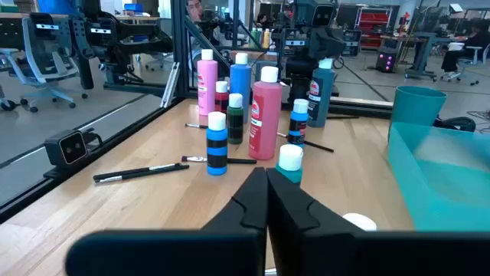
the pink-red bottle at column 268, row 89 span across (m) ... 0.049
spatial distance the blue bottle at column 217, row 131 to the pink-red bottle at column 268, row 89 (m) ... 0.107
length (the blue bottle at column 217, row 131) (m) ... 0.104
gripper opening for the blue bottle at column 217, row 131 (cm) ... 3.1
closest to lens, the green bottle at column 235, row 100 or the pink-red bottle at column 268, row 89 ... pink-red bottle
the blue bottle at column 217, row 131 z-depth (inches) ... 15.0
